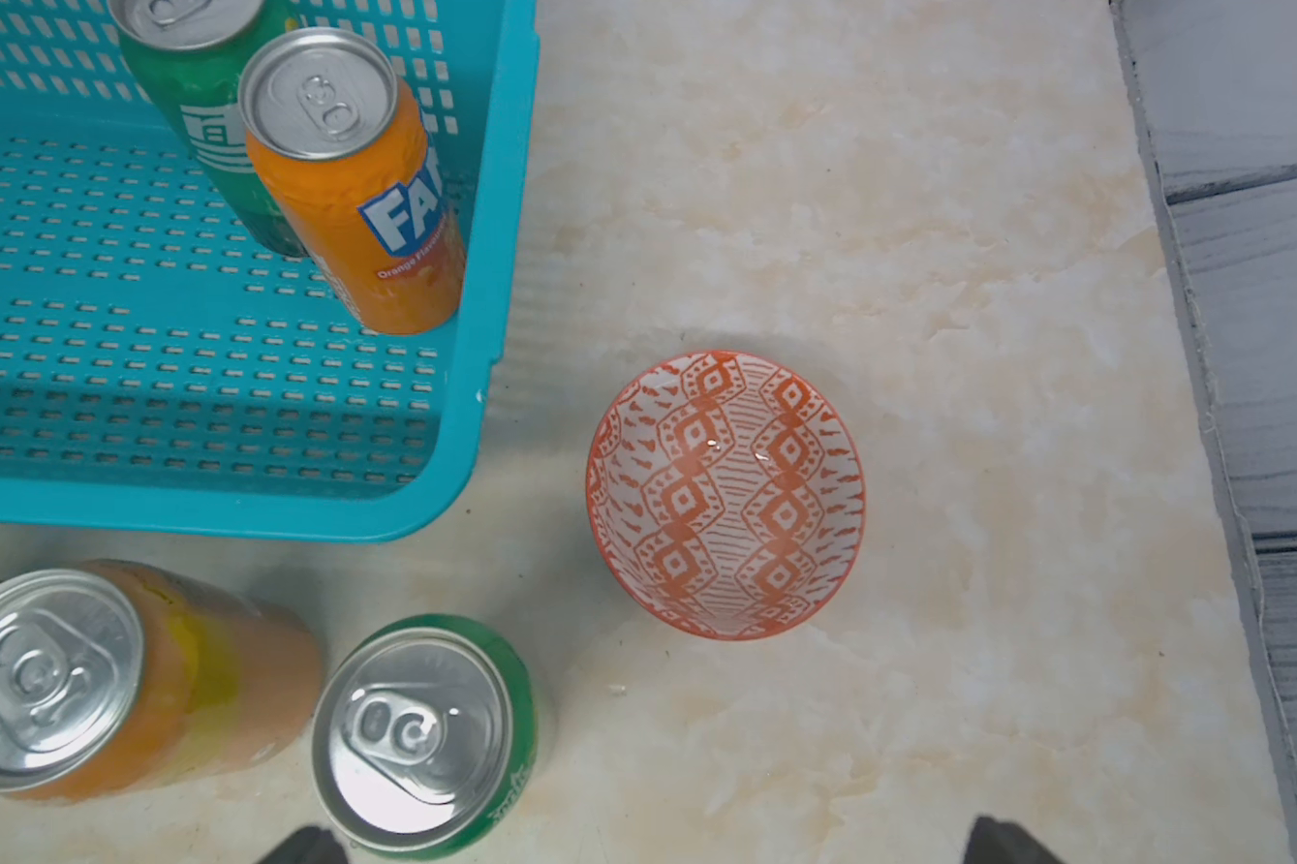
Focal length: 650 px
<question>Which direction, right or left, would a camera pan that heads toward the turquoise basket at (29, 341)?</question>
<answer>left</answer>
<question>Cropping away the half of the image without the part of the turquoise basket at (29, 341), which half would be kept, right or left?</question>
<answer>left</answer>
